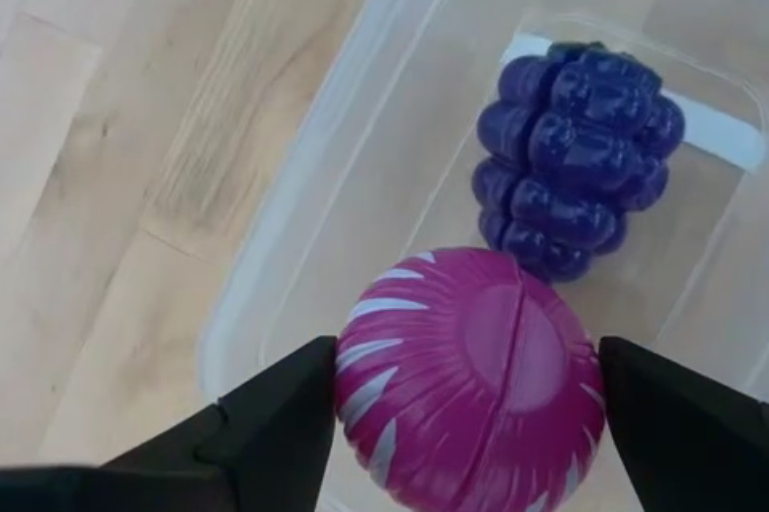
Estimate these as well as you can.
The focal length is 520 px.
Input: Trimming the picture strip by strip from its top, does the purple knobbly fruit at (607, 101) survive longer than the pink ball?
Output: no
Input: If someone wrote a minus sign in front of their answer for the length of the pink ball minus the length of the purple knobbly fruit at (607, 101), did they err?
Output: yes
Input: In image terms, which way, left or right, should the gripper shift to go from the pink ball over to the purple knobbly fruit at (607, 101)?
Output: right
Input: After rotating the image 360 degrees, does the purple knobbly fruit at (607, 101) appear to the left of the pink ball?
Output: no
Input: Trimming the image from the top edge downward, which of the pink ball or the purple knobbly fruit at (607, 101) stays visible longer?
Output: the pink ball
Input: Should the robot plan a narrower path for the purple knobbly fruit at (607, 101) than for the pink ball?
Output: yes
